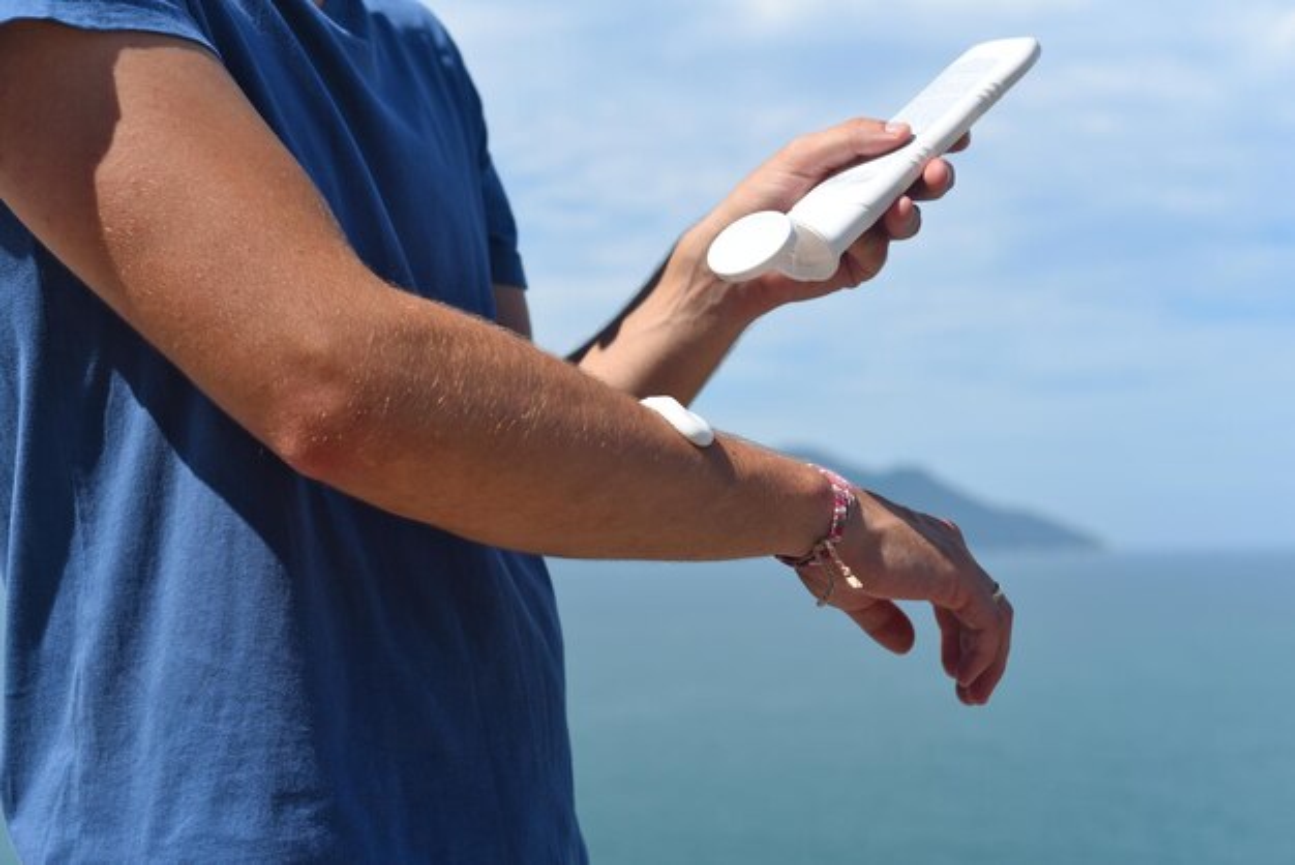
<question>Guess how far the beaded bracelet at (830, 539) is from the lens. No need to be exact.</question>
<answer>4 feet</answer>
